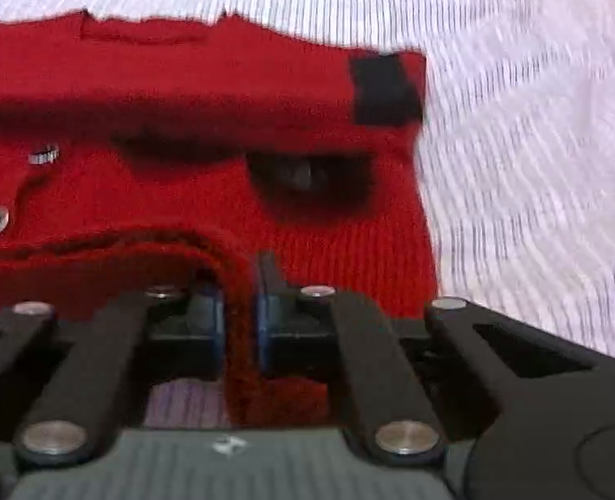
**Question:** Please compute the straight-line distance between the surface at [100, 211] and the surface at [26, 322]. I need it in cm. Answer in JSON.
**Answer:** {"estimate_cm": 22.2}

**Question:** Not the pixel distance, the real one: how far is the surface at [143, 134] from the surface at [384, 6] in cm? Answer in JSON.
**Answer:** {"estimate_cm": 31.4}

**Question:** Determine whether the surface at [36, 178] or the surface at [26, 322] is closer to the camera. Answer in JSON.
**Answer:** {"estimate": "surface at [26, 322]"}

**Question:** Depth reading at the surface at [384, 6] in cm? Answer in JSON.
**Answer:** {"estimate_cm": 54.4}

